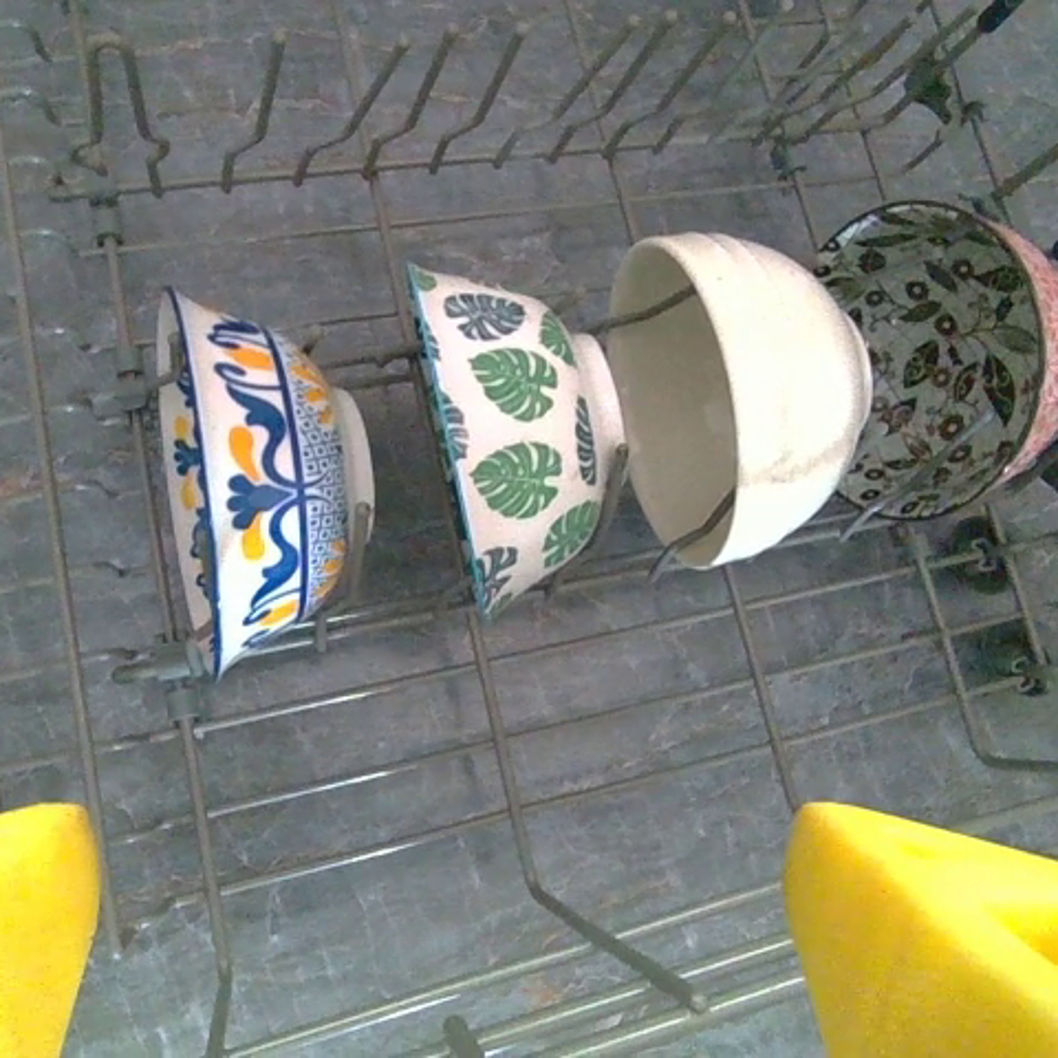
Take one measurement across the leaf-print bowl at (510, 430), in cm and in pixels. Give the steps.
Actual size: about 8.8 cm
Opposite edges: (497, 288), (561, 567)
Size in the image = sqrt((561 - 497)^2 + (567 - 288)^2) = 286 px
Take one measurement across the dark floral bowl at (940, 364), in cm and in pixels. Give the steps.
Actual size: about 10.8 cm
Opposite edges: (936, 202), (970, 506)
Size in the image = sqrt((970 - 936)^2 + (506 - 202)^2) = 306 px
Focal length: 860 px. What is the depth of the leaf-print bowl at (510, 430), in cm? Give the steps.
Distance = focal length * actual size / size in the image = 860 * 8.8 / 286 = 26.5 cm
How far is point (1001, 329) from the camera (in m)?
0.33
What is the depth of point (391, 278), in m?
0.35
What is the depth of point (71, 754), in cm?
31.8
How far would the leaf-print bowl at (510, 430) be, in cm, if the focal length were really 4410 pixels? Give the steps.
Distance = focal length * actual size / size in the image = 4410 * 8.8 / 286 = 135.7 cm
